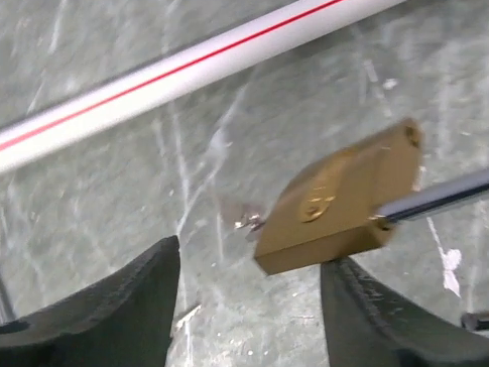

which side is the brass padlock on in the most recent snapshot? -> Right
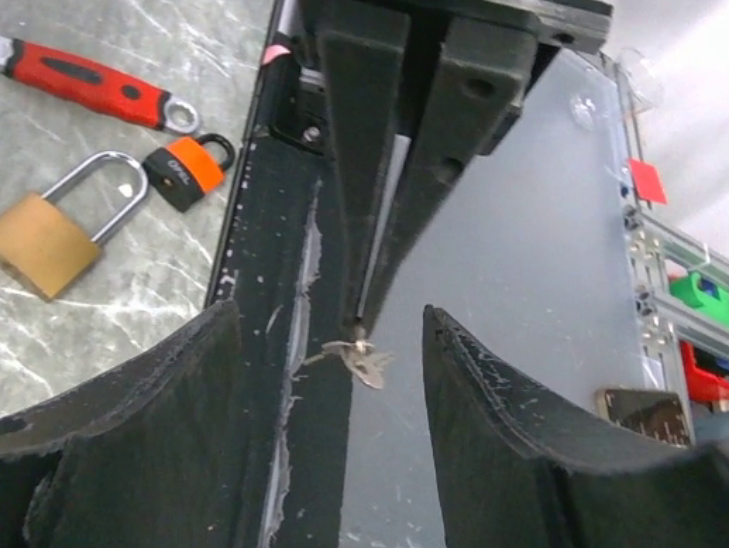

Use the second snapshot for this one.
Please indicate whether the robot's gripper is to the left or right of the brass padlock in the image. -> Right
